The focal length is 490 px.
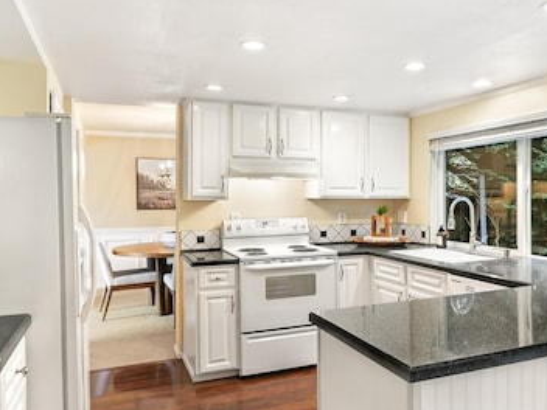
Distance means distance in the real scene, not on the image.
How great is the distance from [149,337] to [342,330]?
12.1 feet

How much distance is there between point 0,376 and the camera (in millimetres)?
1585

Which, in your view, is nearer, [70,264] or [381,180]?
[70,264]

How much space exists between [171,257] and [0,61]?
3.29 metres

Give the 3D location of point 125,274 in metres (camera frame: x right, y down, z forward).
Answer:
(-1.74, 0.83, 5.94)

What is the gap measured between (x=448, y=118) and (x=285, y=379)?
2545mm

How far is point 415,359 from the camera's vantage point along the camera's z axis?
1280 mm

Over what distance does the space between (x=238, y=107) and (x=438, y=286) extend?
215 cm

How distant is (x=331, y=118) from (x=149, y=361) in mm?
2626

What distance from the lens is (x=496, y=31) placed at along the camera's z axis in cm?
234

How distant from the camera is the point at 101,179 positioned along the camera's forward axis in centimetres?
728

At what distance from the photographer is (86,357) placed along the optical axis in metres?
2.57

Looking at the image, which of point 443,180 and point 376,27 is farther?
point 443,180

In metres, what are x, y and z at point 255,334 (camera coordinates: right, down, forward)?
(-0.12, 0.99, 3.67)

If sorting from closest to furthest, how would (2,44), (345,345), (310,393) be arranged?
(345,345)
(2,44)
(310,393)

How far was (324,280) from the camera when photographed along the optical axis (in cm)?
385

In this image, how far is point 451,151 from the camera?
426 centimetres

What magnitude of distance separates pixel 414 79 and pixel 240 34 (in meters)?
1.39

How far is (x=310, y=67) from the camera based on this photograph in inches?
121

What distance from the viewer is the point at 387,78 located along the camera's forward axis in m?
3.29

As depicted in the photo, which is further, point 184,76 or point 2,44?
point 184,76

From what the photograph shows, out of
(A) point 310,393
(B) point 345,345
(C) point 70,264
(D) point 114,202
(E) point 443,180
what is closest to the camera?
(B) point 345,345

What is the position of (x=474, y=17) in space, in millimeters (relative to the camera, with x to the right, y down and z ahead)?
(927, -857, 2180)
